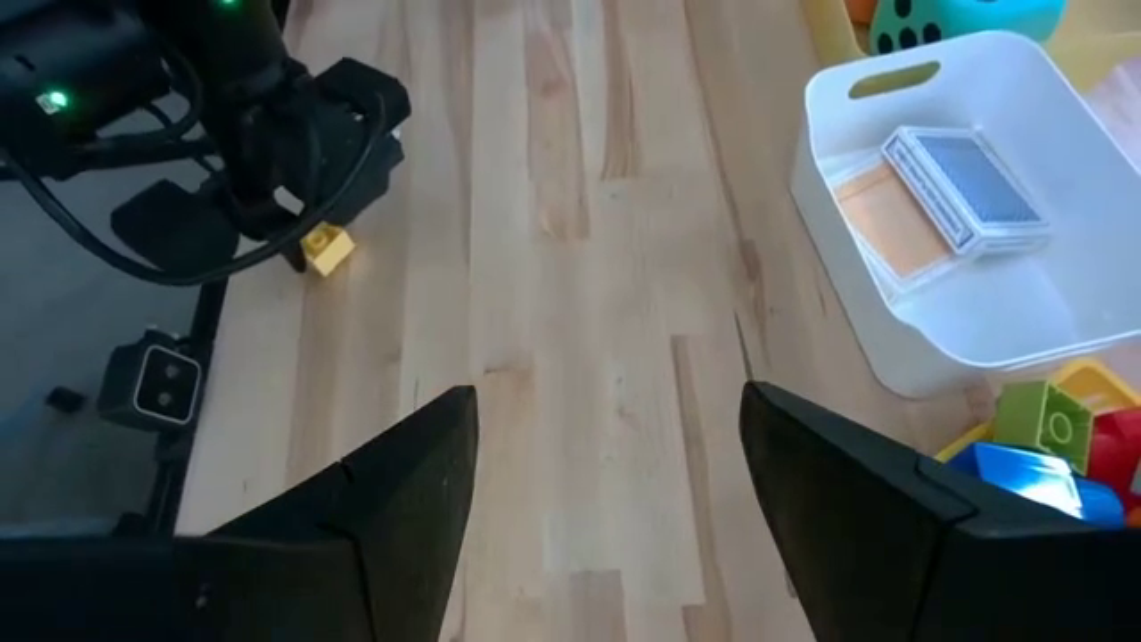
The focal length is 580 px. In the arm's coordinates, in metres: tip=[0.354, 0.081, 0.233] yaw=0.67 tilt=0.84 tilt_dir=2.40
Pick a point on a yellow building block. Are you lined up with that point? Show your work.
Yellow building block: at (327, 246)
Going straight down, the gripper lands at: (663, 543)
Gap right in the picture ~ -0.218 m
Gap up in the picture ~ 0.195 m
Picture right, in the arm's axes = (cos(yaw), sin(yaw)) = (cos(0.67), sin(0.67)) = (0.784, 0.621)
Picture up, in the arm's axes = (-sin(yaw), cos(yaw)) = (-0.621, 0.784)
Move = gap right * picture right + gap up * picture up = -0.218 * (0.784, 0.621) + 0.195 * (-0.621, 0.784) = (-0.292, 0.018) m
Goal = tip + move = (0.354, 0.081) + (-0.292, 0.018) = (0.062, 0.099) m
Distance to move = sqrt((-0.292)**2 + 0.018**2) = 0.293 m
Lined up (within 0.02 m)? 0.293 >= 0.02, so no
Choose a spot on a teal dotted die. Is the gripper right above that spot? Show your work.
Teal dotted die: at (913, 25)
Going straight down, the gripper lands at: (663, 543)
Gap right in the picture ~ 0.189 m
Gap up in the picture ~ 0.313 m
Picture right, in the arm's axes = (cos(yaw), sin(yaw)) = (cos(0.67), sin(0.67)) = (0.784, 0.621)
Picture up, in the arm's axes = (-sin(yaw), cos(yaw)) = (-0.621, 0.784)
Move = gap right * picture right + gap up * picture up = 0.189 * (0.784, 0.621) + 0.313 * (-0.621, 0.784) = (-0.046, 0.363) m
Goal = tip + move = (0.354, 0.081) + (-0.046, 0.363) = (0.308, 0.444) m
Distance to move = sqrt((-0.046)**2 + 0.363**2) = 0.366 m
Lined up (within 0.02 m)? 0.366 >= 0.02, so no
